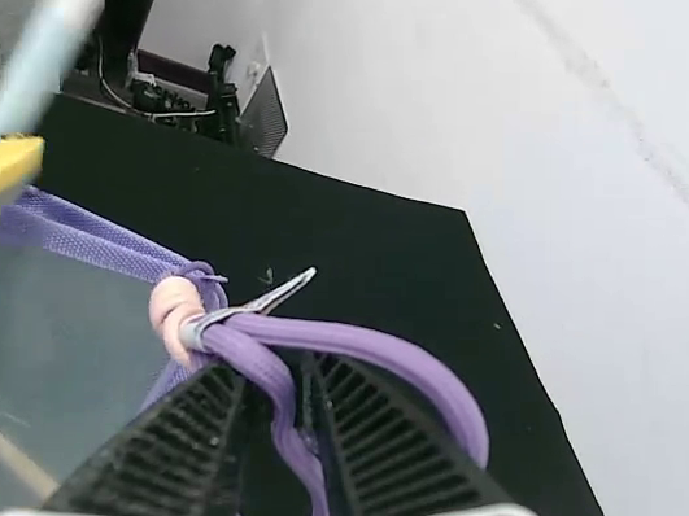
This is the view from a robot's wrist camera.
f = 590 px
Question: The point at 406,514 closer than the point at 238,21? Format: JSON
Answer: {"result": true}

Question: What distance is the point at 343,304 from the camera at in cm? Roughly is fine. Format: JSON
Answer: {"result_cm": 54}

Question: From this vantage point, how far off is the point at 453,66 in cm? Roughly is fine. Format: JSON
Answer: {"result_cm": 87}

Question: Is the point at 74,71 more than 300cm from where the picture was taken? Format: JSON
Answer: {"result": false}

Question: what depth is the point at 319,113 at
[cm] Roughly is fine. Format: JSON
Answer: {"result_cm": 123}

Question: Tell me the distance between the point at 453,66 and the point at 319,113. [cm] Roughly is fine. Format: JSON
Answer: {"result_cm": 42}

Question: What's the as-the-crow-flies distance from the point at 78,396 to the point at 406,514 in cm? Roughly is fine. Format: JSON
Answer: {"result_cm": 30}

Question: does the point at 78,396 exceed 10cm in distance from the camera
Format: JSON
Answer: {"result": true}

